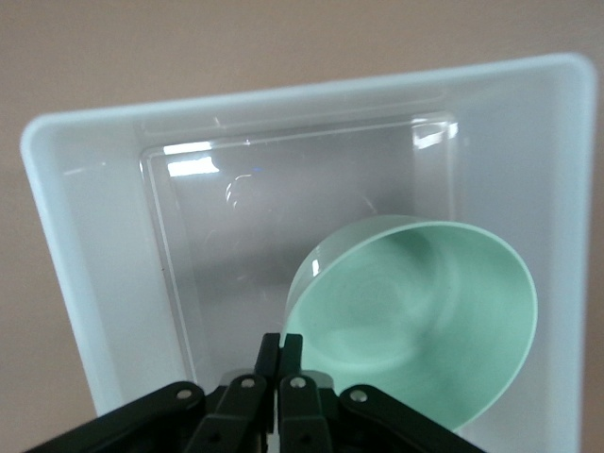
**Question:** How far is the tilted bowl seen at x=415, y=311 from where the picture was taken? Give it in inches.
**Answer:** 8.5 in

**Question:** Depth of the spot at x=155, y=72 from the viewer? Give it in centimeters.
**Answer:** 23.5 cm

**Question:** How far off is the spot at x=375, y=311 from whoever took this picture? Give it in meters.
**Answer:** 0.214 m

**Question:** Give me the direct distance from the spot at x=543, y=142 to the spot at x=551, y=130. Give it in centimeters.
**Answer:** 1.1 cm

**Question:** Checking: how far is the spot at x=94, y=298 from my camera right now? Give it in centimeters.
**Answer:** 17.4 cm

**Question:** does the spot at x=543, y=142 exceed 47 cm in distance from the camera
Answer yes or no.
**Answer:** No

